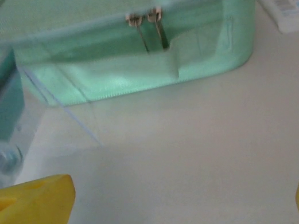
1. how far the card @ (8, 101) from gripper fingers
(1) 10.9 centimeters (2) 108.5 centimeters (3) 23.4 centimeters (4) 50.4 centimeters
1
